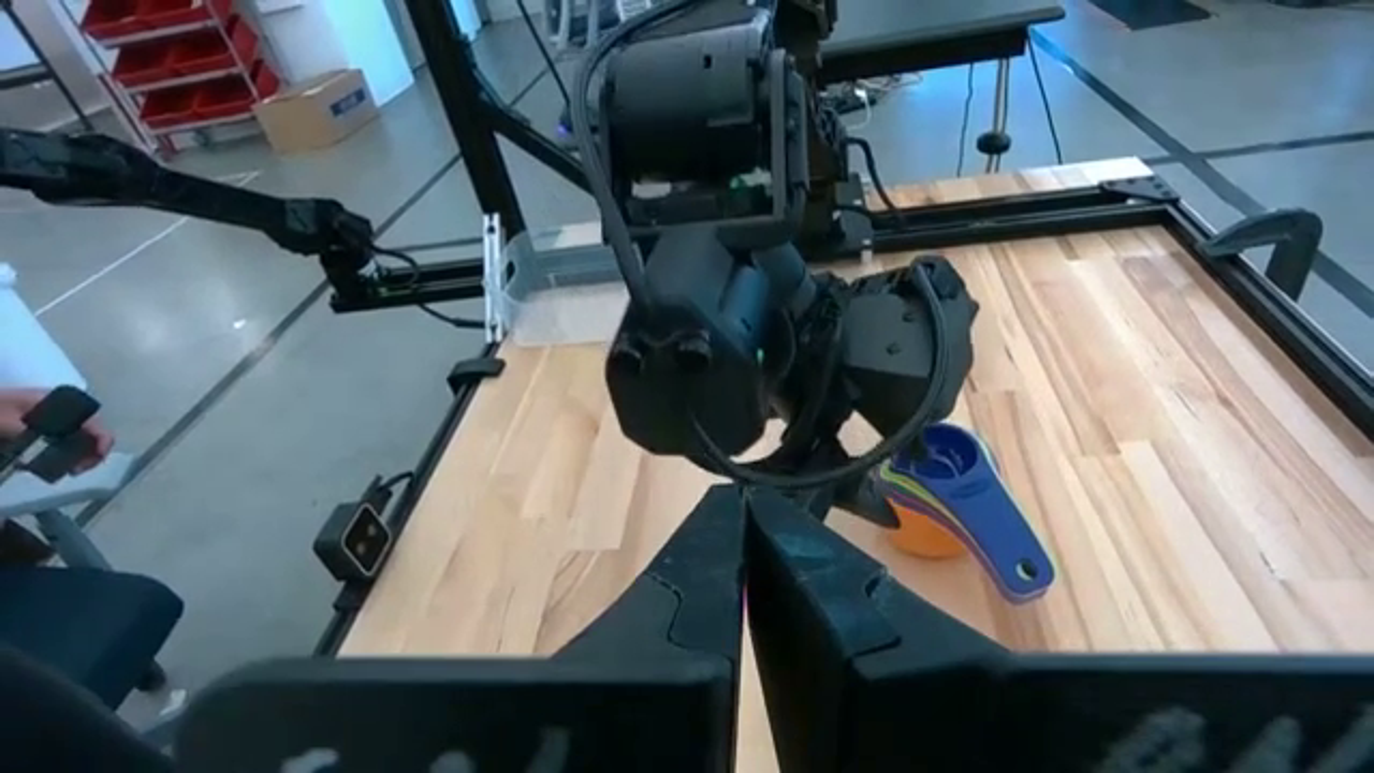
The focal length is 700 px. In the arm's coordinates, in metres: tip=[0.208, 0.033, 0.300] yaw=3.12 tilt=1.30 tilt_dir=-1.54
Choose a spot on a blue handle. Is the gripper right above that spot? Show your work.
Blue handle: pixel (980, 516)
Going straight down, the gripper lands: below the picture
Gap right in the picture ≈ 0.123 m
Gap up in the picture ≈ 0.207 m
Picture right, in the arm's axes = (cos(yaw), sin(yaw)) = (cos(3.12), sin(3.12)) = (-1.000, 0.022)
Picture up, in the arm's axes = (-sin(yaw), cos(yaw)) = (-0.022, -1.000)
Move = gap right × picture right + gap up × picture up = 0.123 × (-1.000, 0.022) + 0.207 × (-0.022, -1.000) = (-0.128, -0.204) m
Goal = tip + move = (0.208, 0.033) + (-0.128, -0.204) = (0.080, -0.171) m
Length of the move = √((-0.128)² + (-0.204)²) = 0.241 m
Lined up (within 0.02 m)? 0.241 ≥ 0.02, so no
